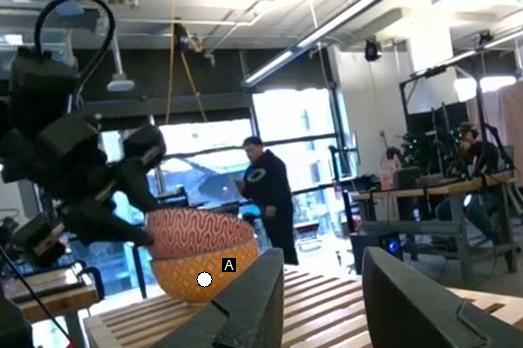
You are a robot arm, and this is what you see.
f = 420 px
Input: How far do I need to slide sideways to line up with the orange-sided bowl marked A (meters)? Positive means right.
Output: -0.102
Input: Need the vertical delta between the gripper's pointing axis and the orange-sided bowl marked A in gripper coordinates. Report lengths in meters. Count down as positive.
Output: 0.170
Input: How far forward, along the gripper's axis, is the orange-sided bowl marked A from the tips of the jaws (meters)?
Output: 0.277
